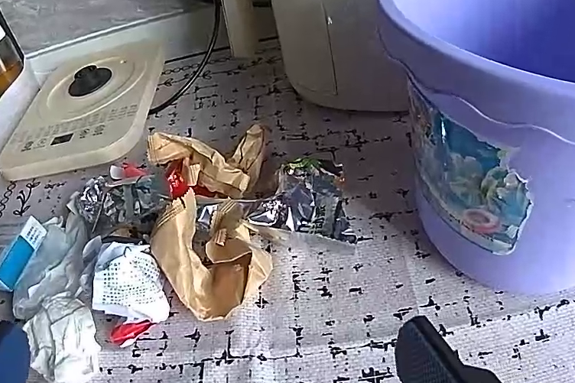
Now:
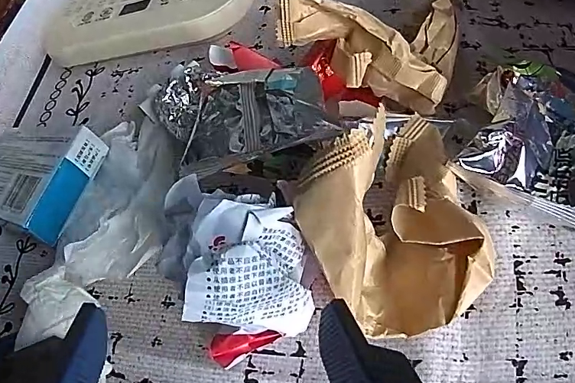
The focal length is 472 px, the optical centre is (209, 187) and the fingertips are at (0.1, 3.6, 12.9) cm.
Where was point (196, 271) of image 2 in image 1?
[97, 280]
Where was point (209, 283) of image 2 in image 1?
[103, 280]
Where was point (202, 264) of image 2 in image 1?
[100, 274]
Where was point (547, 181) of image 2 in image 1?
[309, 226]
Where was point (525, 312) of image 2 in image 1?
[300, 301]
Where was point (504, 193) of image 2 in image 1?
[282, 236]
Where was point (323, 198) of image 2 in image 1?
[163, 237]
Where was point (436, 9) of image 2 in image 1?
[248, 134]
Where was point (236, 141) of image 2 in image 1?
[121, 216]
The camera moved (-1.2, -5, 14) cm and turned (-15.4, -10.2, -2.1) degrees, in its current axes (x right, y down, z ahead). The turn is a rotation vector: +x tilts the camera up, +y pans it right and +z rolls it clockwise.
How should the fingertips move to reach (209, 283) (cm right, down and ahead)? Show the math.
In image 1: (103, 280)
Lens distortion: small
Corrected for the turn = (103, 280) rotated by (15.4, 10.2, 2.1) degrees = (189, 149)
Parallax in y = 149 - 283 = -134 px
Pixels from centre = 149 - 187 = -38 px
Depth = (focal length · move down - pixels from centre · move ahead) / parallax = (472 · (-5) - (-38) · 14) / (-134) = (-2360 - (-532)) / (-134) = -1828 / (-134) = 13.6 cm
Right of the camera = (x - centre x) · depth / focal length = (209 - 209) · 13.6 / 472 = 0.0 cm
Down from the camera = (y - centre y) · depth / focal length = (283 - 187) · 13.6 / 472 = 2.8 cm
Offset = (right, down, depth) - fingertips = (0.0, 2.8, 13.6) - (0.1, 3.6, 12.9) = (-0.1, -0.8, 0.7) cm
Between the fingers? maybe
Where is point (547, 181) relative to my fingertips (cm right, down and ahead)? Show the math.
In image 1: (309, 226)
Lens distortion: too large to triangulate
Depth by eye ≈ 14.6 cm
Right of the camera ≈ 12.9 cm
Down from the camera ≈ -0.2 cm
Offset = (right, down, depth) - fingertips = (12.9, -0.2, 14.6) - (0.1, 3.6, 12.9) = (12.8, -3.8, 1.7) cm
Between the fingers? no
